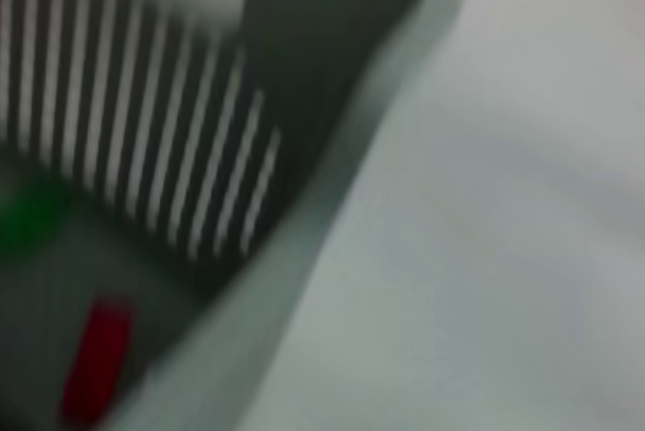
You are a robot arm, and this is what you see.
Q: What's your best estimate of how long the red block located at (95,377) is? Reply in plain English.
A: I make the red block located at (95,377) about 4 cm.
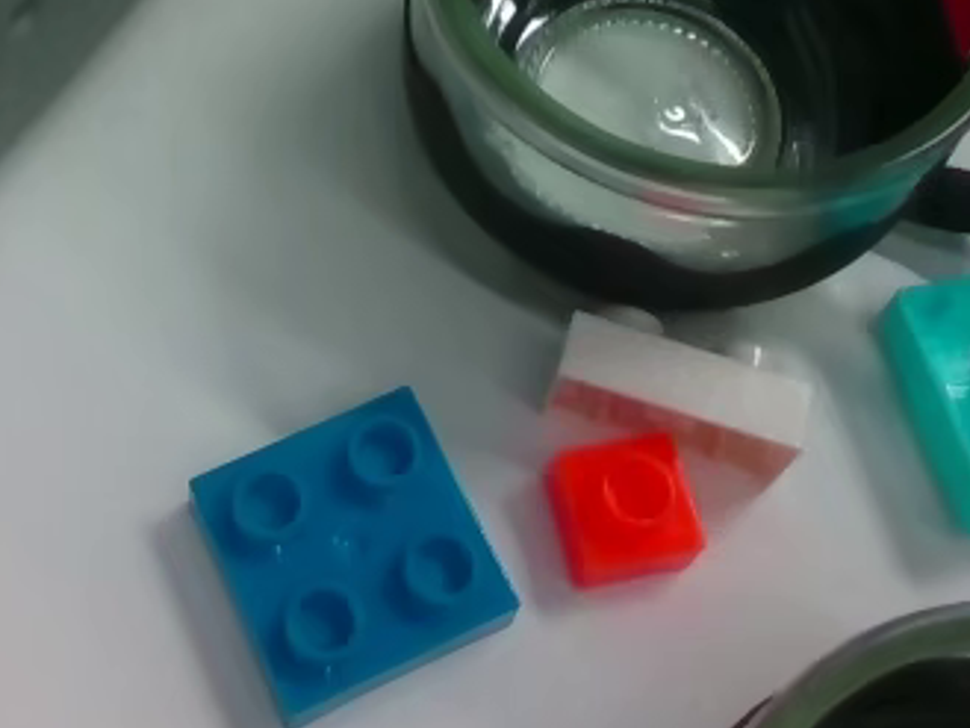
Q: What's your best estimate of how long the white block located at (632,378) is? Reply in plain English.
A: I make the white block located at (632,378) about 3 cm.
